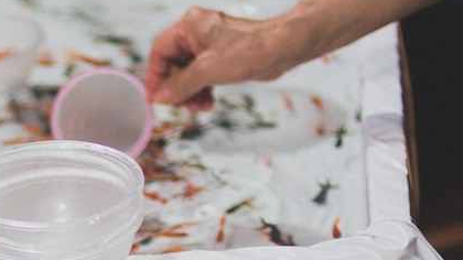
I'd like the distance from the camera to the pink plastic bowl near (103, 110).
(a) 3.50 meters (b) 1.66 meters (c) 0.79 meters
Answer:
(b)
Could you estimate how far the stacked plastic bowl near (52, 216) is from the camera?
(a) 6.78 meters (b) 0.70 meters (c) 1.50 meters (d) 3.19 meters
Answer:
(c)
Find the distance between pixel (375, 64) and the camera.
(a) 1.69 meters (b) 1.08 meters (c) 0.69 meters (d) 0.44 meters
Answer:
(a)
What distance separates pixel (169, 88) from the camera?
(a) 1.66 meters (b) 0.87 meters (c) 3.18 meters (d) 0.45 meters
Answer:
(a)
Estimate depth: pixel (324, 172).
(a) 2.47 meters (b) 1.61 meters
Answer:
(b)
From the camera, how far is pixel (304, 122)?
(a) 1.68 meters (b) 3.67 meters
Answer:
(a)
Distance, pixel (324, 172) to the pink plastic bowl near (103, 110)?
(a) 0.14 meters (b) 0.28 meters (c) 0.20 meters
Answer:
(c)
